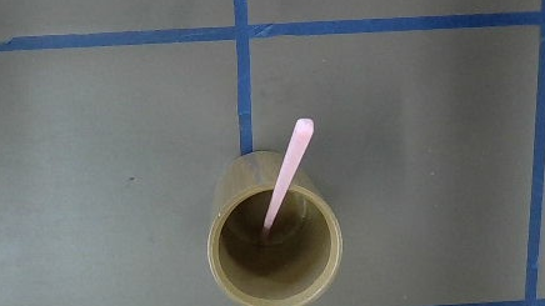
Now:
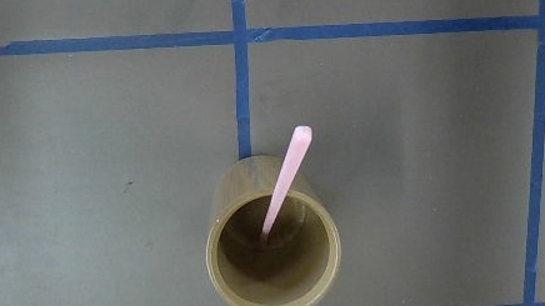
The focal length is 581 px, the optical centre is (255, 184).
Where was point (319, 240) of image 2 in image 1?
[320, 235]
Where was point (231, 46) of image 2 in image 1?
[233, 42]
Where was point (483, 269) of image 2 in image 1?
[484, 265]
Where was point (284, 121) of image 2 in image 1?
[285, 117]
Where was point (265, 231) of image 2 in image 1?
[267, 226]
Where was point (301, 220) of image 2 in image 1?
[303, 215]
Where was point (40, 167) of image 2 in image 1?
[42, 163]
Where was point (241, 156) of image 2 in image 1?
[243, 152]
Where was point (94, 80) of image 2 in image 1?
[96, 75]
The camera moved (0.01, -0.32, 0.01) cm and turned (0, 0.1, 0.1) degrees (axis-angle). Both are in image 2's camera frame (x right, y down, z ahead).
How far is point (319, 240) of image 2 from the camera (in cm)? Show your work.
In image 1: (320, 235)
Lens distortion: small
Without the rotation = (320, 235) rotated by (0, -0.1, -0.1) degrees = (319, 235)
Parallax in y = 235 - 240 = -5 px, too small to triangulate
Estimated depth ≈ 39.1 cm
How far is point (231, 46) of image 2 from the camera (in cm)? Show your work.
In image 1: (233, 42)
Lens distortion: small
Without the rotation = (233, 42) rotated by (0, -0.1, -0.1) degrees = (232, 42)
Parallax in y = 42 - 46 = -4 px, too small to triangulate
Estimated depth ≈ 44.8 cm
